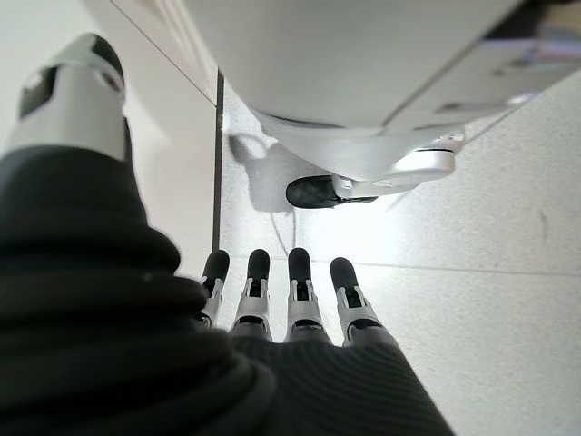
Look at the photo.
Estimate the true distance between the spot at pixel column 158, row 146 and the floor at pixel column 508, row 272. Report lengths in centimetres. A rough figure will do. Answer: It comes to 64 cm.
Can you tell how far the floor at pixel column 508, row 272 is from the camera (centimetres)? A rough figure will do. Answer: Depth: 54 cm.
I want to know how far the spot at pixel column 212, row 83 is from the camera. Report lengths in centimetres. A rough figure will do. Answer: Close to 51 cm.
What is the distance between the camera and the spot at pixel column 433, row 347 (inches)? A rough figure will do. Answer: Looks like 22 in.
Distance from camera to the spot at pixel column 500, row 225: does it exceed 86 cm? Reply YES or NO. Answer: NO.
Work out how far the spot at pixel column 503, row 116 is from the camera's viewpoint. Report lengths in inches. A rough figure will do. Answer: I'd estimate 22 in.
